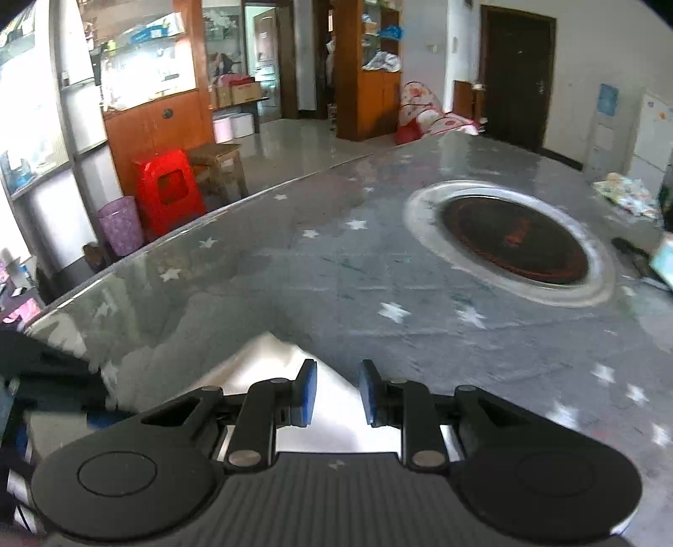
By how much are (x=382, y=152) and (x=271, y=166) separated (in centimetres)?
219.1

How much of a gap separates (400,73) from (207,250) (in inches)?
149.06

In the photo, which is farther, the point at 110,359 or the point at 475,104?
the point at 475,104

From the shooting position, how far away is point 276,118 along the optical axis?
4180 millimetres

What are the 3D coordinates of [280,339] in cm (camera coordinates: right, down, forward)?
(-4.1, 3.6, 22.8)

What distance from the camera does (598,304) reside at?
24.5cm

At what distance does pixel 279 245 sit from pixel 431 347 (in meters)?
0.190

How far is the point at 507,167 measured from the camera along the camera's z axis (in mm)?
560

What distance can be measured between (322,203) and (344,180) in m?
0.087

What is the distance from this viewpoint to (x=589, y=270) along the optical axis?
0.290m

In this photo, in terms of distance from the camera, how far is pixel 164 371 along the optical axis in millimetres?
203

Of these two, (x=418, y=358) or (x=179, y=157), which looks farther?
(x=179, y=157)

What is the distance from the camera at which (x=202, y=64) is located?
1.505 metres

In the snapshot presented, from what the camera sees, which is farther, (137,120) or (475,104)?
(475,104)

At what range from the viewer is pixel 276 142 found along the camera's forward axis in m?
3.204

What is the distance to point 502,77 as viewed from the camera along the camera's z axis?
2979mm

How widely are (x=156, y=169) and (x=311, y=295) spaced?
1.626 metres

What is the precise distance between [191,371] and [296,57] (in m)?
4.969

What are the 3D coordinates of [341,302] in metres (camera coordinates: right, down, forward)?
(0.004, 0.009, 0.257)

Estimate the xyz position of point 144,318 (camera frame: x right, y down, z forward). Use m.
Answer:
(-0.175, 0.025, 0.245)

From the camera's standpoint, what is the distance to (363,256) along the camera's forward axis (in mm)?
305

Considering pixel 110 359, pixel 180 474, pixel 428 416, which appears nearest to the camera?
pixel 180 474

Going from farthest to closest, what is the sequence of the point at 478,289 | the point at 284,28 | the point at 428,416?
1. the point at 284,28
2. the point at 478,289
3. the point at 428,416
